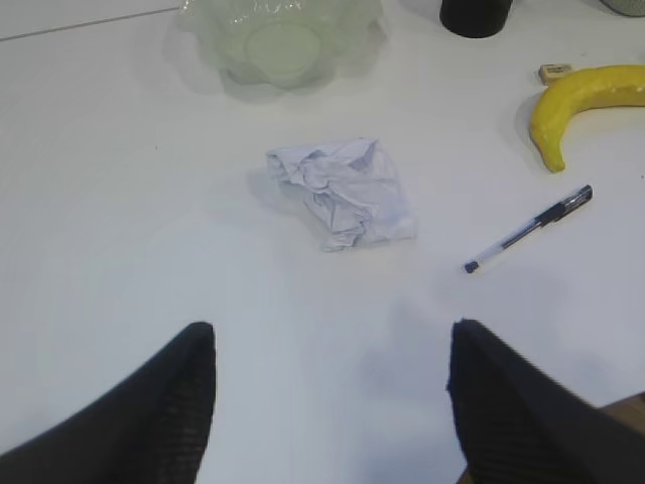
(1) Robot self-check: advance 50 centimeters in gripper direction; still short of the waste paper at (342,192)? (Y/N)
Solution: N
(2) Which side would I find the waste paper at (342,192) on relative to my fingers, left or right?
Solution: right
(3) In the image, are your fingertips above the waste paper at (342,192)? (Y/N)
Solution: N
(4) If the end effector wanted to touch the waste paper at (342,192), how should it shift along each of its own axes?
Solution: 1.1 centimeters to the right, 4.6 centimeters down, 28.2 centimeters forward
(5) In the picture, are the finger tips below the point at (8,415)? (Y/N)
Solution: N
